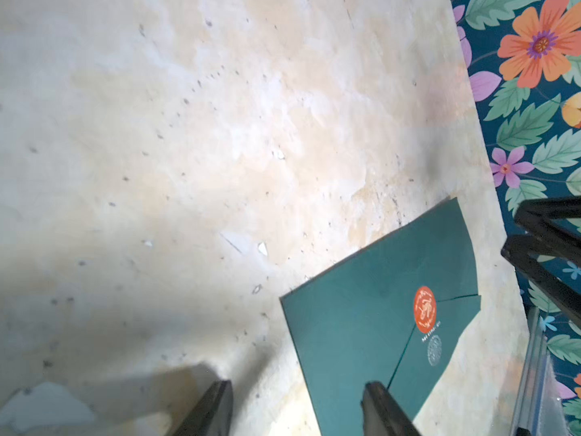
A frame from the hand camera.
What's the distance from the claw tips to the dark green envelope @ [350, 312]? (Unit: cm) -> 5.5 centimetres.
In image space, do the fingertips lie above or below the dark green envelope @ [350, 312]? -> Below.
